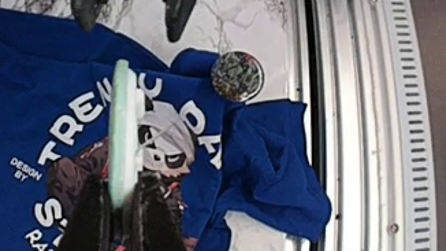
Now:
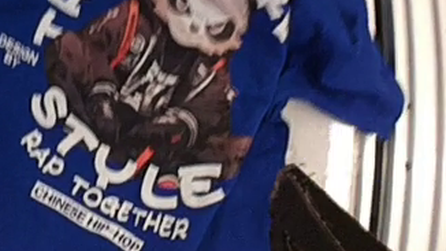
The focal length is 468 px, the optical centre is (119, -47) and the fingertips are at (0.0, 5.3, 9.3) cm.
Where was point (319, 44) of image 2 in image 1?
[249, 171]
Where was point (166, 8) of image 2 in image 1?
[137, 142]
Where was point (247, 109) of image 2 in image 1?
[195, 217]
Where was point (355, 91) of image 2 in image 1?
[282, 205]
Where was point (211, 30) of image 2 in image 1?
[169, 159]
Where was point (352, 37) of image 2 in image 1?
[275, 165]
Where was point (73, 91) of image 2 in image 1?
[66, 201]
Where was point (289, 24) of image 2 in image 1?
[221, 157]
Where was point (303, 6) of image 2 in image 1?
[235, 143]
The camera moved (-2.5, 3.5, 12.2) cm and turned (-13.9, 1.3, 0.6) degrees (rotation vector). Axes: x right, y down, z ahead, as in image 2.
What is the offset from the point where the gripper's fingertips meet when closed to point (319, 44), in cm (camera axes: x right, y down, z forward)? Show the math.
In image 1: (249, 171)
Lens distortion: significant, but it mostly cancels in the depth
With the camera's turn undone = (249, 171) rotated by (13.9, -1.3, -0.6) degrees = (230, 43)
Parallax in x = 230 − 319 = -89 px
Pixels from centre = 230 − 119 = 111 px
Depth = (focal length × move right − pixels from centre × move ahead) / parallax = (468 × (-2.5) − 111 × 12.2) / (-89) = (-1170 − 1354.2) / (-89) = -2524.2 / (-89) = 28.4 cm
Right of the camera ≈ 13.1 cm
Down from the camera ≈ 6.0 cm
Offset = (right, down, depth) − fingertips = (13.1, 6.0, 28.4) − (0.0, 5.3, 9.3) = (13.1, 0.7, 19.1) cm
Between the fingers? no
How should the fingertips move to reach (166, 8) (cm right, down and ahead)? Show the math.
In image 1: (137, 142)
Lens distortion: significant, but it mostly cancels in the depth
With the camera's turn undone = (137, 142) rotated by (13.9, -1.3, -0.6) degrees = (127, 19)
Parallax in x = 127 − 166 = -39 px
Pixels from centre = 127 − 119 = 8 px
Depth = (focal length × move right − pixels from centre × move ahead) / parallax = (468 × (-2.5) − 8 × 12.2) / (-39) = (-1170 − 97.6) / (-39) = -1267.6 / (-39) = 32.5 cm
Right of the camera = (x − centre x) × depth / focal length = (166 − 119) × 32.5 / 468 = 3.3 cm
Down from the camera = (y − centre y) × depth / focal length = (8 − (-47)) × 32.5 / 468 = 3.8 cm
Offset = (right, down, depth) − fingertips = (3.3, 3.8, 32.5) − (0.0, 5.3, 9.3) = (3.3, -1.5, 23.2) cm
Between the fingers? no
